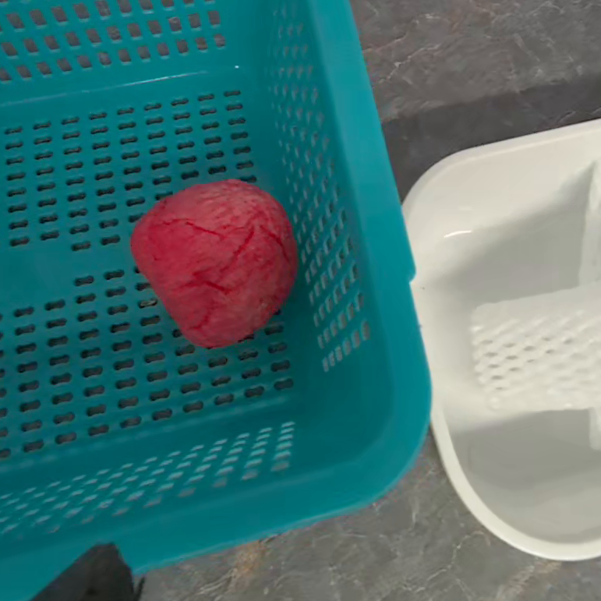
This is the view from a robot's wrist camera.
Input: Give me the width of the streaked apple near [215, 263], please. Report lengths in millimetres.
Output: 65 mm
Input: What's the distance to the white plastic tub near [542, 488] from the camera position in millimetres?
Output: 263 mm
